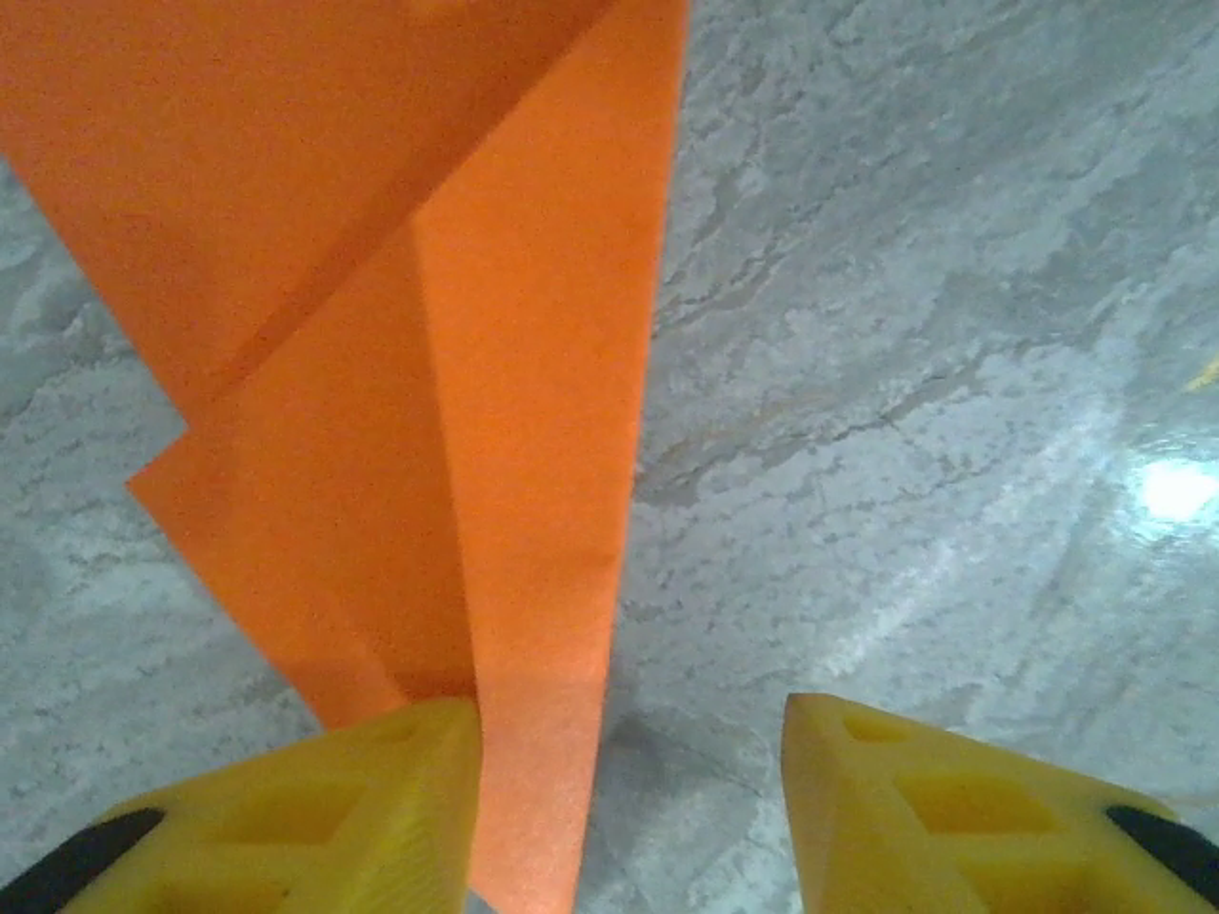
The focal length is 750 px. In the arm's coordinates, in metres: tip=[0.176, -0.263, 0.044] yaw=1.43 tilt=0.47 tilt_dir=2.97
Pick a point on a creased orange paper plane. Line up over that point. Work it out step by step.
Creased orange paper plane: pixel (395, 334)
Where the gripper would land: (627, 677)
Gap right in the image ≈ -0.035 m
Gap up in the image ≈ 0.055 m
Image right, in the arm's axes = (cos(yaw), sin(yaw)) = (cos(1.43), sin(1.43)) = (0.140, 0.990)
Image up, in the arm's axes = (-sin(yaw), cos(yaw)) = (-0.990, 0.140)
Move = gap right × image right + gap up × image up = -0.035 × (0.140, 0.990) + 0.055 × (-0.990, 0.140) = (-0.059, -0.027) m
New position = tip + move = (0.176, -0.263) + (-0.059, -0.027) = (0.117, -0.290) m
Distance to move = √((-0.059)² + (-0.027)²) = 0.065 m
Lined up to begin with (within 0.02 m)? 0.065 ≥ 0.02, so no
